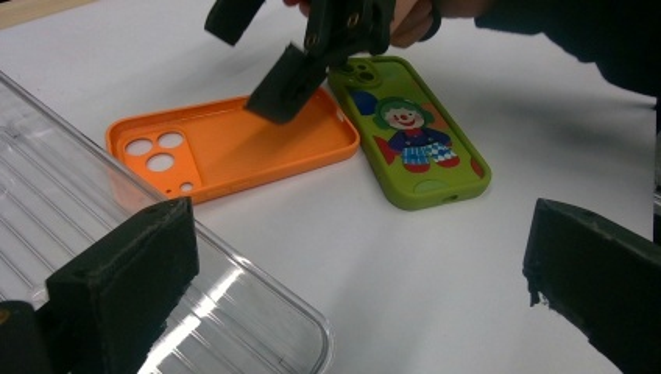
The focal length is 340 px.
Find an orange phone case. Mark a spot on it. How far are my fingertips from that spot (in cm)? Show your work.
Where the fingertips would meet: at (359, 209), depth ≈ 11.4 cm
Orange phone case: at (236, 148), depth ≈ 22.8 cm
Forward = object depth − fingertip depth = 22.8 − 11.4 = 11.4 cm
Right of the fingertips ≈ -7.3 cm
Down from the fingertips ≈ -3.3 cm
Total distance = √(forward² + right² + down²) = √(11.4² + (-7.3)² + (-3.3)²) = 13.9 cm
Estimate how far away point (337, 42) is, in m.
0.153
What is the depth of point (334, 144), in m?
0.242
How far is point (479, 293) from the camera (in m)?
0.187
